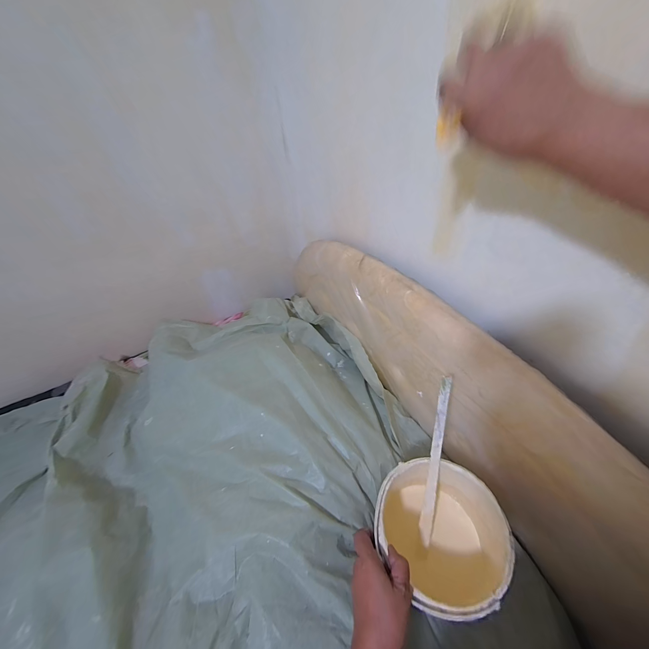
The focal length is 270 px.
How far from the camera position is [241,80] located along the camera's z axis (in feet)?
2.51

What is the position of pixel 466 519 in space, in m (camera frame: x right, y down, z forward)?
(0.259, 0.354, 0.498)

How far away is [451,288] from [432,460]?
315 mm

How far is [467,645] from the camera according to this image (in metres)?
0.41

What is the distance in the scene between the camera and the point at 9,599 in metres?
0.40

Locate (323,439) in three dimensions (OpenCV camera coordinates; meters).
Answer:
(-0.001, 0.241, 0.576)

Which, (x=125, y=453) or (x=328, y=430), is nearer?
(x=328, y=430)

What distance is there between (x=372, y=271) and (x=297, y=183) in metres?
0.55

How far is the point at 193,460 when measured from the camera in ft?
1.91

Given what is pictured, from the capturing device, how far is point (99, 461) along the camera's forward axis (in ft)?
2.14

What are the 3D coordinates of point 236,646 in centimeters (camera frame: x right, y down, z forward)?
(-11.7, 43.0, 36.5)

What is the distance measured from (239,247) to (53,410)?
91.6cm

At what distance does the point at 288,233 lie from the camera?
1095 millimetres

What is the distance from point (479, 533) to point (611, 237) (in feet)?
1.62

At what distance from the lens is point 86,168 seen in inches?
27.10

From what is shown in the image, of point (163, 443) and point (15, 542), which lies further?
point (163, 443)

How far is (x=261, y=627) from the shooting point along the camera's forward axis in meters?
0.38

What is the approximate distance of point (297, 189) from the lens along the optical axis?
3.251 feet

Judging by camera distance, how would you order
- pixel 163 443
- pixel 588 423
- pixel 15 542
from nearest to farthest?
pixel 588 423 < pixel 15 542 < pixel 163 443

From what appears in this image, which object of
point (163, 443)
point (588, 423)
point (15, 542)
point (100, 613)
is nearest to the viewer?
point (588, 423)

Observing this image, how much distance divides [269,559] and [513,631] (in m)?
0.40

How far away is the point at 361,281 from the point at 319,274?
0.840 feet

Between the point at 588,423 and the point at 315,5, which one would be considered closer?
the point at 588,423
